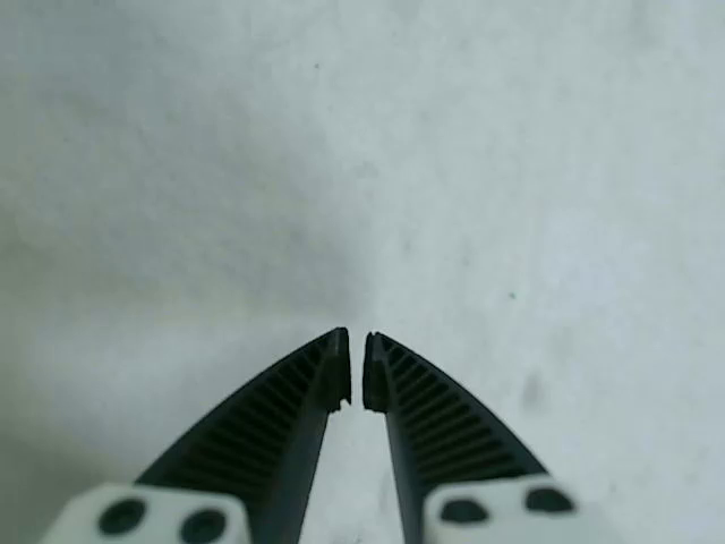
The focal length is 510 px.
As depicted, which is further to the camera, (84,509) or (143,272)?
(143,272)

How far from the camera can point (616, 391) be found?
146 millimetres

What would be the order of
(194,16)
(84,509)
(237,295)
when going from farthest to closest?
1. (237,295)
2. (194,16)
3. (84,509)

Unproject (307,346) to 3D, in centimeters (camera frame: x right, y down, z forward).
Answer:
(-1.5, 1.7, 11.7)

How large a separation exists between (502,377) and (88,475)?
4.80 inches

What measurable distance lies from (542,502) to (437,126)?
83 millimetres

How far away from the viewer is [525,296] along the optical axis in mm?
135

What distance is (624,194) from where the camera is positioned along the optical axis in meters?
0.128

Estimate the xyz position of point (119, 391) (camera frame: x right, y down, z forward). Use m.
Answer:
(-0.070, 0.033, 0.140)

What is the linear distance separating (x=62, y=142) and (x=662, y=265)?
151 mm

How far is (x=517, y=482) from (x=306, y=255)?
7.4 cm

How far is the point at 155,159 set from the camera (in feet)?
0.398

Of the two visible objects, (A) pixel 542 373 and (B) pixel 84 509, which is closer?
(B) pixel 84 509

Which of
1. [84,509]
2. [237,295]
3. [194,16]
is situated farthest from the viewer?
[237,295]

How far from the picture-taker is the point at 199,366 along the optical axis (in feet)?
0.455

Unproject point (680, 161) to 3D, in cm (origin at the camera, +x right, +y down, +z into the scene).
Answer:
(7.5, -2.7, 12.5)

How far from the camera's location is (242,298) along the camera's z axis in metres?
0.133

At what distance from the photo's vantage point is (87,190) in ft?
0.403

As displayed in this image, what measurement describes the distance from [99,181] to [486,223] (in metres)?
0.095

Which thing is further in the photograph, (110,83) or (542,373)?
(542,373)

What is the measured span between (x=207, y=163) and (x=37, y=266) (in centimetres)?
5.1

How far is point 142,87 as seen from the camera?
116mm

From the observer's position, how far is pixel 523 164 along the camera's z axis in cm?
12.4
